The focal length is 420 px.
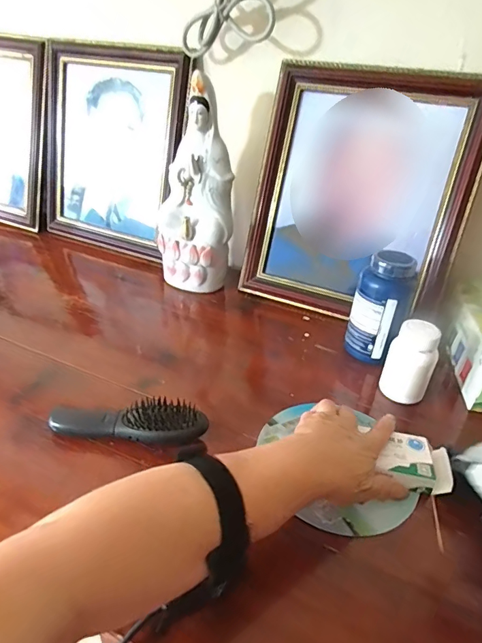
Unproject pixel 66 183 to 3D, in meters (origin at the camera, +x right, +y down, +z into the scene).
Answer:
(-0.398, -0.314, 0.958)

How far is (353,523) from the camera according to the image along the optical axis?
39.0 centimetres

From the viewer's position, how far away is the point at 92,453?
1.463 ft

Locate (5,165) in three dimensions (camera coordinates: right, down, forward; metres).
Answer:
(-0.689, -0.458, 1.233)

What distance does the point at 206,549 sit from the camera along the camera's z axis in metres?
0.262

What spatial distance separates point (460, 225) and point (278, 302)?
0.309m

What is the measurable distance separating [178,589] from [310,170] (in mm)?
607

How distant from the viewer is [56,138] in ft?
2.940

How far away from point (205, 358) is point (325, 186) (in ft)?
1.263

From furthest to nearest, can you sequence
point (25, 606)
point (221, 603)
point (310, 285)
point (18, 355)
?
point (310, 285) > point (18, 355) > point (221, 603) > point (25, 606)

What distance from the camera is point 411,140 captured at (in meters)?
0.614

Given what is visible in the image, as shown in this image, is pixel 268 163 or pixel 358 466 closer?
pixel 358 466

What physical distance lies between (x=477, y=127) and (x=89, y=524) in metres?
0.659

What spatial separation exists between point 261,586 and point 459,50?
27.83 inches

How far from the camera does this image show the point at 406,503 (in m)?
0.410

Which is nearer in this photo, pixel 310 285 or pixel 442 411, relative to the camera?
pixel 442 411

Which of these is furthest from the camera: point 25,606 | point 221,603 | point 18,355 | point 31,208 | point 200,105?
point 31,208

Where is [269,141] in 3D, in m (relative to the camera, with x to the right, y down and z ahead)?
(0.047, -0.300, 0.702)

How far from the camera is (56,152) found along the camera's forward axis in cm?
89.9

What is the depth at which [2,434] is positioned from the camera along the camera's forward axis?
1.506 ft

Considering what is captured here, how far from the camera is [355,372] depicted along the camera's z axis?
62.3cm

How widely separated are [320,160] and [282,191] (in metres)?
0.078

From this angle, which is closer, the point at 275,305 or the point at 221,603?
the point at 221,603
